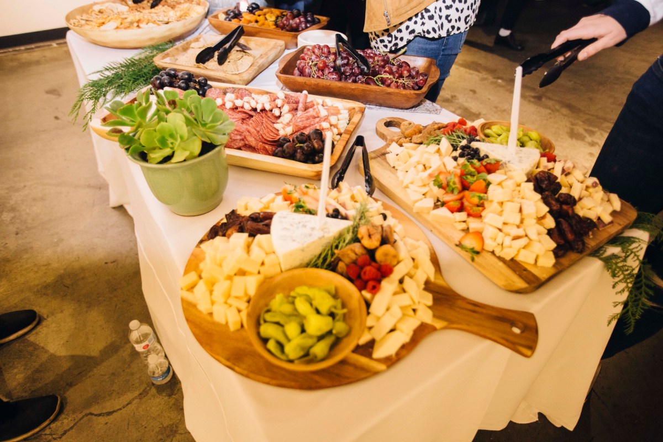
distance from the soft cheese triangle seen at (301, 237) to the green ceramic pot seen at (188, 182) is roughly 0.252 metres
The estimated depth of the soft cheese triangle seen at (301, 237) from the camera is 0.641 metres.
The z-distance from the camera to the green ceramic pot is 0.752 metres.
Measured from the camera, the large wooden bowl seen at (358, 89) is 1.116 metres away.
